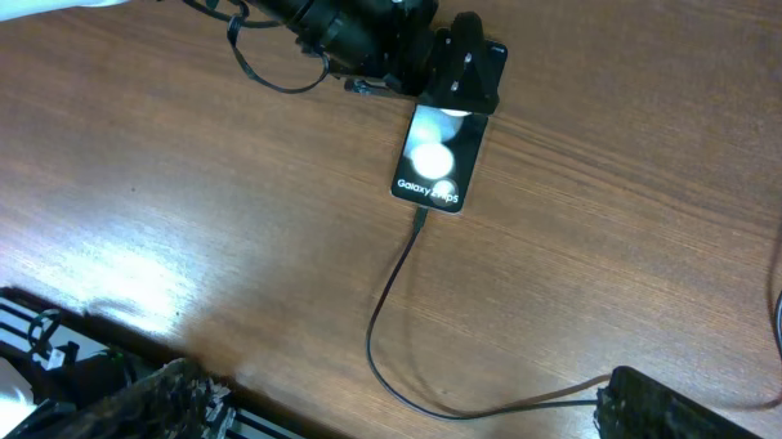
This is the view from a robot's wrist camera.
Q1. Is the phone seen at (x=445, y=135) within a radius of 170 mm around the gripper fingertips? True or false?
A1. false

